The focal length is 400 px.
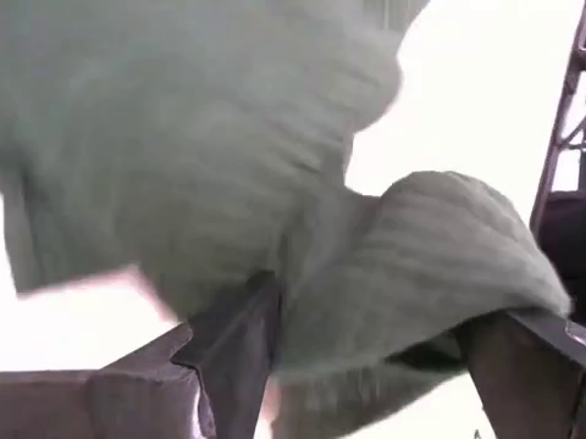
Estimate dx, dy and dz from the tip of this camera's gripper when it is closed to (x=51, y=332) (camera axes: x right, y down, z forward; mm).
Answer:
(-101, 18, 32)

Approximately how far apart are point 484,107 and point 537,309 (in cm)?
25.8

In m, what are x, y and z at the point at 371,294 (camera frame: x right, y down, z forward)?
(0.019, 0.018, 0.092)

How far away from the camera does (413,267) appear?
0.09m

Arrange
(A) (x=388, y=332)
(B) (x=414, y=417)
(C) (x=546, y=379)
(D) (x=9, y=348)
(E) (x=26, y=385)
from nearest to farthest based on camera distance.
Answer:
1. (E) (x=26, y=385)
2. (C) (x=546, y=379)
3. (A) (x=388, y=332)
4. (D) (x=9, y=348)
5. (B) (x=414, y=417)

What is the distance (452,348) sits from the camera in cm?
10.0

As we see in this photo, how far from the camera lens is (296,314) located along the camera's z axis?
101 millimetres

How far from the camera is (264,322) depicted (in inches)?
3.51

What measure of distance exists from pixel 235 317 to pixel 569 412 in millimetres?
59

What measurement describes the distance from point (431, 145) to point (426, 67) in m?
0.05

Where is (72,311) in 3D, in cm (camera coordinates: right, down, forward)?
(-7.7, 3.2, 14.4)

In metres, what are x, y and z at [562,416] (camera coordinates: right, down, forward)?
(0.043, 0.031, 0.058)

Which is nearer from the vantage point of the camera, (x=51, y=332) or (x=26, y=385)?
(x=26, y=385)

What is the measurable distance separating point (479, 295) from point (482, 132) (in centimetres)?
24.5

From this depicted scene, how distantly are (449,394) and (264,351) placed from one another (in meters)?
0.23

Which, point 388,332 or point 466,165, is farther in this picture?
point 466,165

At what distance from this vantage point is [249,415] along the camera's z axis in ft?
0.27

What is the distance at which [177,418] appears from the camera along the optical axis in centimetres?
5.3

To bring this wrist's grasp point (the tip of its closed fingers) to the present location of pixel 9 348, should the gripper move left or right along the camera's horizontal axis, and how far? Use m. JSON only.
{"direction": "left", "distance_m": 0.111}

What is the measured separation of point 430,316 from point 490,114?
26.4 centimetres

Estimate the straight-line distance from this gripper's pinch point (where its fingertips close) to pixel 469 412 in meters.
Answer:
0.23

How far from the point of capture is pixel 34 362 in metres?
0.14

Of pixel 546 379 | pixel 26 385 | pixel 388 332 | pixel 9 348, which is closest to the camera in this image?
pixel 26 385

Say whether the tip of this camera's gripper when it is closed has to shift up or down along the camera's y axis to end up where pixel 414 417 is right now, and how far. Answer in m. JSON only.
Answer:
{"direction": "down", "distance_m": 0.106}

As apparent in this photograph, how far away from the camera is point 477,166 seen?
28.3 centimetres

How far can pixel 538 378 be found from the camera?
6.4cm

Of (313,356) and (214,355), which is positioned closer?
(214,355)
